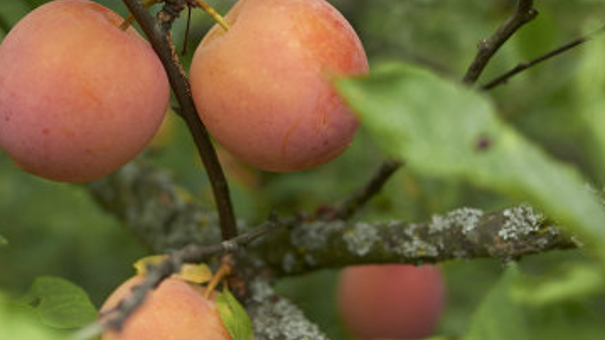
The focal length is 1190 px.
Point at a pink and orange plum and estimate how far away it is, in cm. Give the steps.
Pixel: (74, 91)
Edges: (31, 172), (115, 14)
Apparent size = √((115 - 31)² + (172 - 14)²) = 179 px
True size ≈ 4.4 cm
Depth = focal length · true size / apparent size = 1190 · 4.4 / 179 = 29.3 cm
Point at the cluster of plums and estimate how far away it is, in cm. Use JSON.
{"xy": [125, 86], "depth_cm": 29.2}
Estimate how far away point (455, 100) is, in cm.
21.1
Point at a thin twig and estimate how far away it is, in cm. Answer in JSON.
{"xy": [152, 36], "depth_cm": 29.7}
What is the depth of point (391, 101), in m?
0.210
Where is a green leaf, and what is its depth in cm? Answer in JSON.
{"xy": [476, 148], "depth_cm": 20.6}
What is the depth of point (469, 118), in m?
0.209
